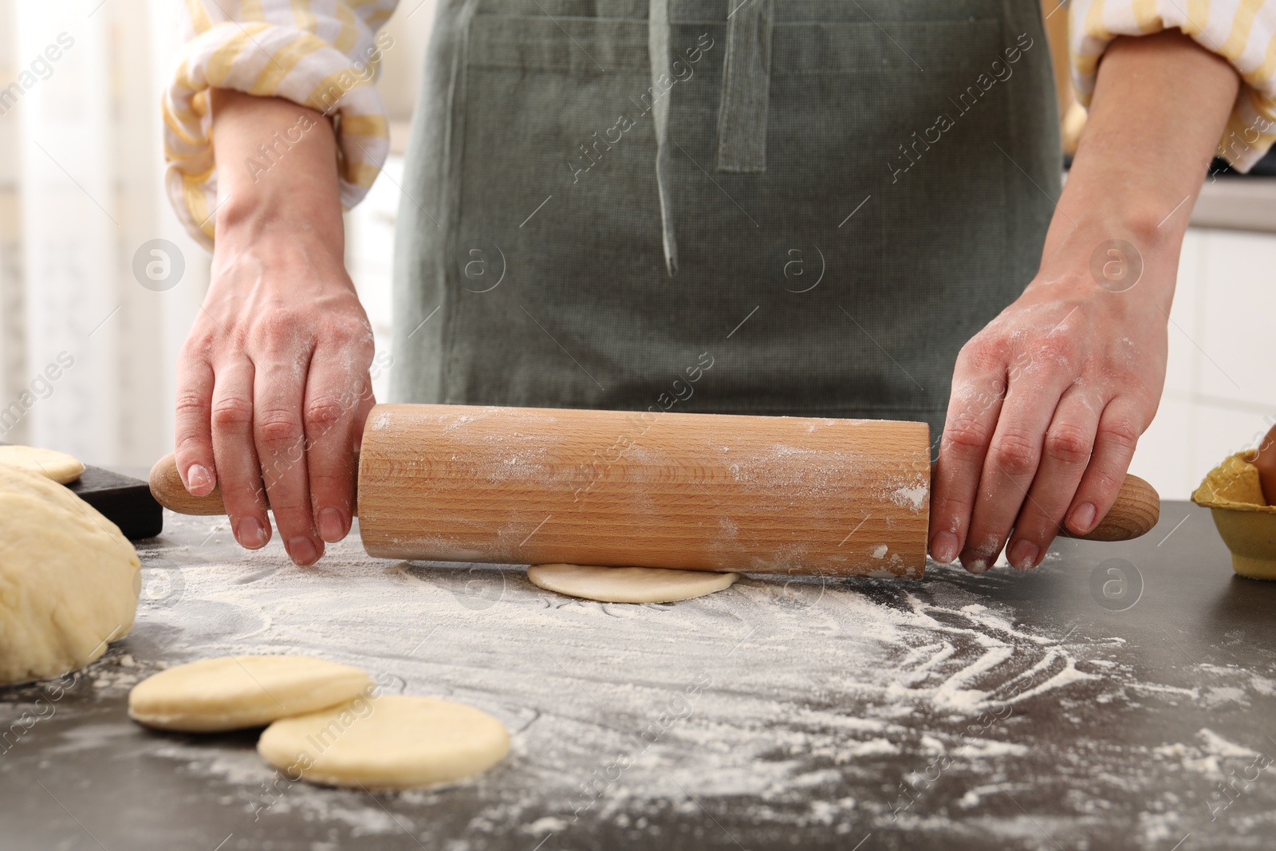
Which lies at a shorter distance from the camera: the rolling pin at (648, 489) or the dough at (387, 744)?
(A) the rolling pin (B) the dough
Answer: (B)
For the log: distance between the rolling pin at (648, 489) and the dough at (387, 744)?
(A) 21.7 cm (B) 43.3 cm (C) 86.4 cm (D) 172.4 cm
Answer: (A)
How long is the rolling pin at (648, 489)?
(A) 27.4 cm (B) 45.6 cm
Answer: (B)
